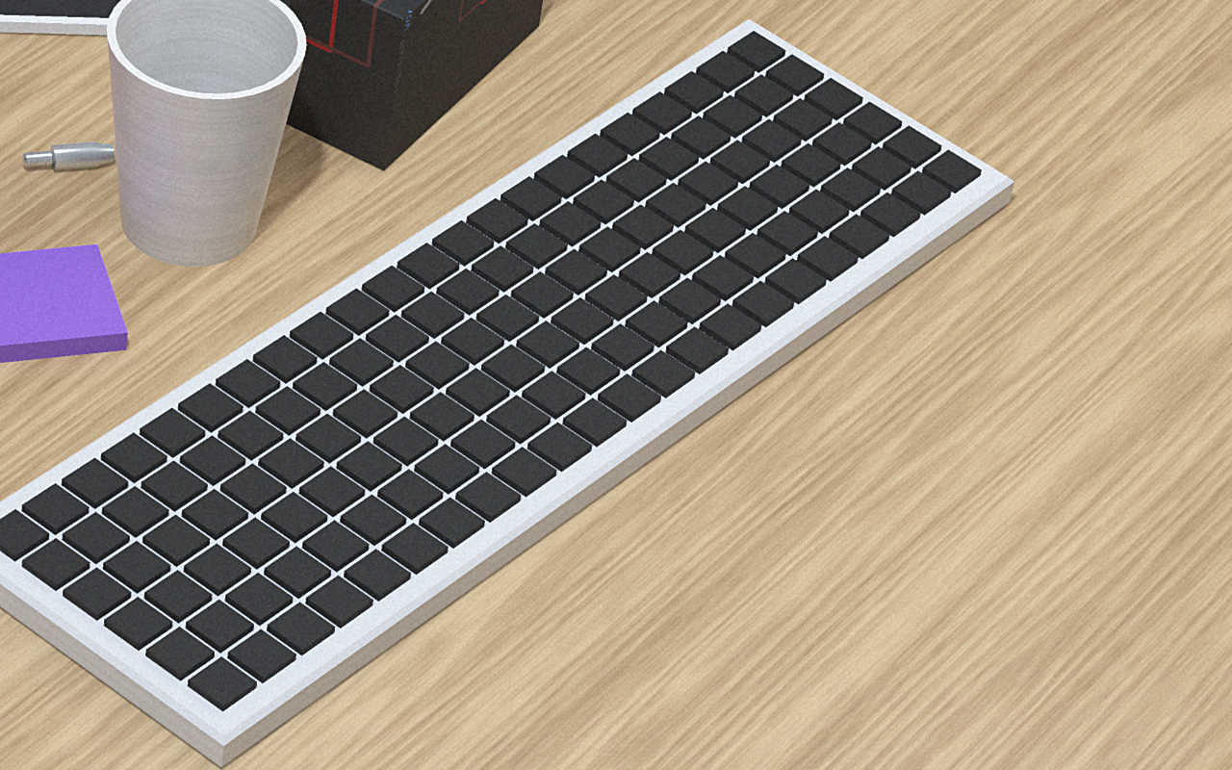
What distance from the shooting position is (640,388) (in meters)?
1.83

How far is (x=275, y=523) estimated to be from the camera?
175.8 cm

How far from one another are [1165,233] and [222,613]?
0.44 meters

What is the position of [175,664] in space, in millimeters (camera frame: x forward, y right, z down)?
(1701, -144, 91)

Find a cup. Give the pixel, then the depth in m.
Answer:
[199,119], 1.820 m

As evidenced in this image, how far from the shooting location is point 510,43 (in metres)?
1.99

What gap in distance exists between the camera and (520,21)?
1.99 metres

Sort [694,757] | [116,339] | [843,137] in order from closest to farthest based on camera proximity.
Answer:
[694,757], [116,339], [843,137]

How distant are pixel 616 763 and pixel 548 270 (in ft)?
0.76

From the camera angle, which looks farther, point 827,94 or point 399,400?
point 827,94

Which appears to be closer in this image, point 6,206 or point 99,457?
point 99,457

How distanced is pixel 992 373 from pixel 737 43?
0.606 feet

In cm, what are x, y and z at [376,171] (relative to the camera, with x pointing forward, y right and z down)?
(193.1, -8.9, -7.9)

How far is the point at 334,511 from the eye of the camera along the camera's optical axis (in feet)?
5.79

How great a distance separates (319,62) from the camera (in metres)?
1.92

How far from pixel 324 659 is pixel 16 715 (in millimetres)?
103

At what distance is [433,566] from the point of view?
175.6 cm

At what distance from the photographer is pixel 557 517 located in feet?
5.88
